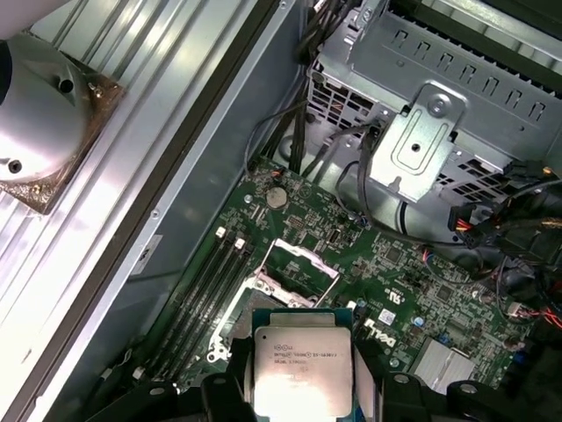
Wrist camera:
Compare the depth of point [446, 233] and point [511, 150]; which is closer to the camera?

Point [511, 150].

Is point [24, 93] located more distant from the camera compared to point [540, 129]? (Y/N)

Y.

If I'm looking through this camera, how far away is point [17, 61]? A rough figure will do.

Approximately 29cm.

